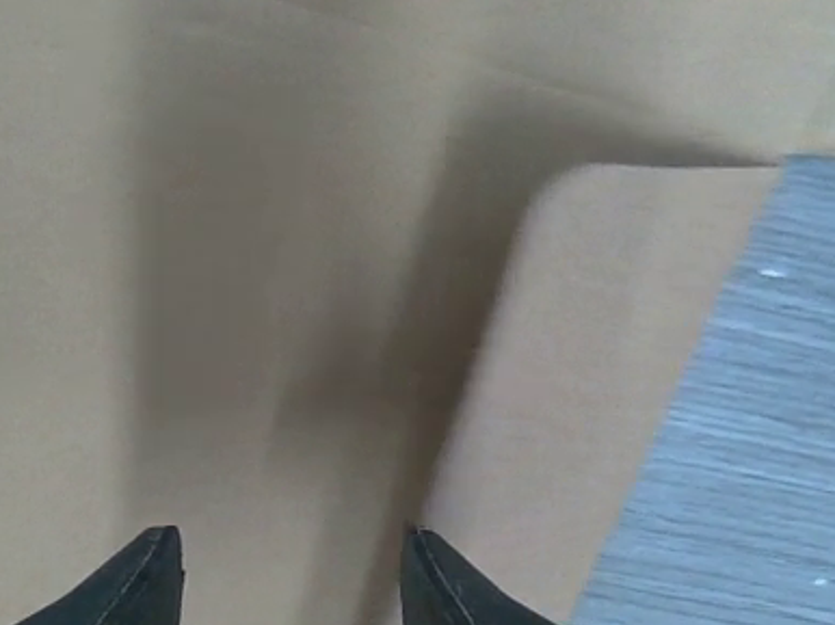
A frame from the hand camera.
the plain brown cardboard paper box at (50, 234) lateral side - Left
